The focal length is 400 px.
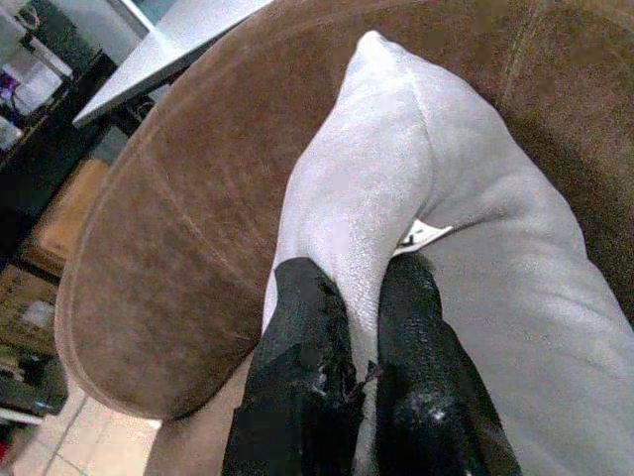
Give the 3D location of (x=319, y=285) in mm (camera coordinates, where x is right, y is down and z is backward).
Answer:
(0, 9, -72)

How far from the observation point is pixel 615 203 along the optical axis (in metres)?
0.22

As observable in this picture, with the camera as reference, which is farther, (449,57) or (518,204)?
(449,57)

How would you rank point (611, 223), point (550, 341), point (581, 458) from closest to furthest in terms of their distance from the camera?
point (581, 458) < point (550, 341) < point (611, 223)

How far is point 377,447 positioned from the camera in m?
0.06

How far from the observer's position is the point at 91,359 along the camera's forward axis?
565mm

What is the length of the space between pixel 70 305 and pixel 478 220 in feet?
1.94

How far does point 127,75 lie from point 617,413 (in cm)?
94.3

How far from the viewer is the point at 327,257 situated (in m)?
0.08

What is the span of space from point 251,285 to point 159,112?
0.26m

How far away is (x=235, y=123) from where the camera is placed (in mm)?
452

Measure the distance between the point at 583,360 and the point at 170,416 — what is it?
0.65 m

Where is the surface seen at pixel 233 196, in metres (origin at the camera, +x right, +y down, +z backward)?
(-0.104, -0.046, -0.491)

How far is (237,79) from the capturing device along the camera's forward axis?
17.33 inches

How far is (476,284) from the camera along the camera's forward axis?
0.12 m

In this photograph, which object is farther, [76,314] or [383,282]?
[76,314]

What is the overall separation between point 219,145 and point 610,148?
1.246 ft

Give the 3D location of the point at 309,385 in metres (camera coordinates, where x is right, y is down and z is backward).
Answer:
(-0.001, 0.022, -0.058)

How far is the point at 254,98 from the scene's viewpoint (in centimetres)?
43.0

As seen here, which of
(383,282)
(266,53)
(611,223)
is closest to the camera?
(383,282)

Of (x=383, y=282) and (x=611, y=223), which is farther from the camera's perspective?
(x=611, y=223)

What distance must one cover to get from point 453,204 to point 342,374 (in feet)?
0.24

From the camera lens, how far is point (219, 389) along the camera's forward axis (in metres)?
0.66
